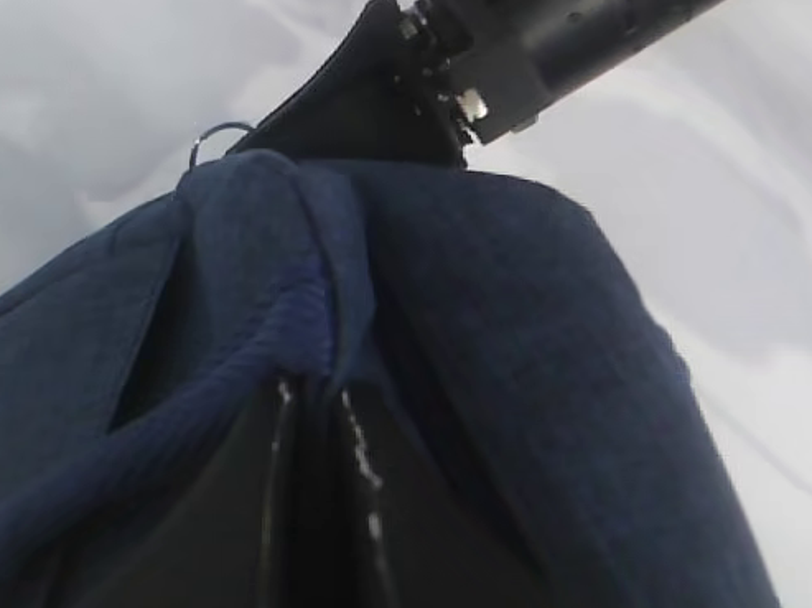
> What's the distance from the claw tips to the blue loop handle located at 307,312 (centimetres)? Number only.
2.5
